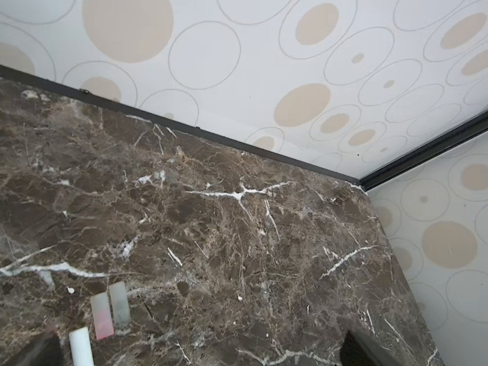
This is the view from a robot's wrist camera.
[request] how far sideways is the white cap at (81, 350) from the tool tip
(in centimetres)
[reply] left by 10.0
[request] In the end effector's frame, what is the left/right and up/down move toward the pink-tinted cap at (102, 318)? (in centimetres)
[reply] left by 9.1 and down by 12.8
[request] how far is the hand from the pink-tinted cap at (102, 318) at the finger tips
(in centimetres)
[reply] 19.6
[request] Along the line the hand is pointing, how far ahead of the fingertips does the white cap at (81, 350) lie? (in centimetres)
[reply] 9.1
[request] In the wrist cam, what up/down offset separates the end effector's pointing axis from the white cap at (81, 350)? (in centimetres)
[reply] down by 13.2
